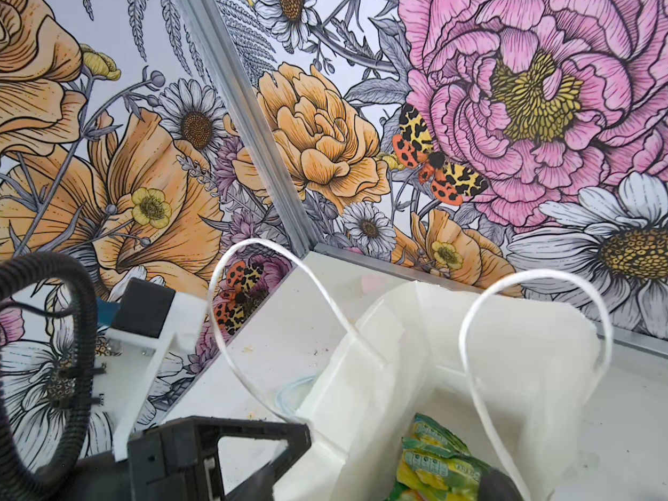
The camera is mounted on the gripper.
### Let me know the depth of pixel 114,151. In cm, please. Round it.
57 centimetres

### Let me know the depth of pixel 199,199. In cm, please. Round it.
67 centimetres

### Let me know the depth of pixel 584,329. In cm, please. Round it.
22 centimetres

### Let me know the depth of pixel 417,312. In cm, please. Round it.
32 centimetres

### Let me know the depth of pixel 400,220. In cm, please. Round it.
64 centimetres

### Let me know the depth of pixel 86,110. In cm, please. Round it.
54 centimetres

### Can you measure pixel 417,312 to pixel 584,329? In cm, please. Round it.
13 centimetres

